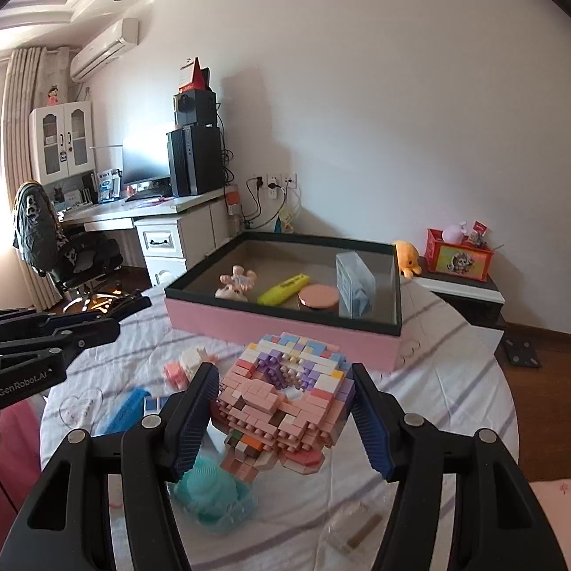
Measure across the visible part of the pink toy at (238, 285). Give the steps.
Physical size ~ 4.4 cm
Edges: (220, 279), (251, 289)
Size in pixels = sqrt((251 - 220)**2 + (289 - 279)**2) = 33 px
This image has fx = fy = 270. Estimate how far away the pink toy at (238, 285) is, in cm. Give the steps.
Distance = focal length * physical size / size in pixels = 270 * 4.4 / 33 = 36.0 cm
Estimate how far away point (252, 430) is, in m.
0.082
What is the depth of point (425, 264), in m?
1.208
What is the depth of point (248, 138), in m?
1.334
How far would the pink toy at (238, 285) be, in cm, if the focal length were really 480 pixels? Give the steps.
Distance = focal length * physical size / size in pixels = 480 * 4.4 / 33 = 64.0 cm
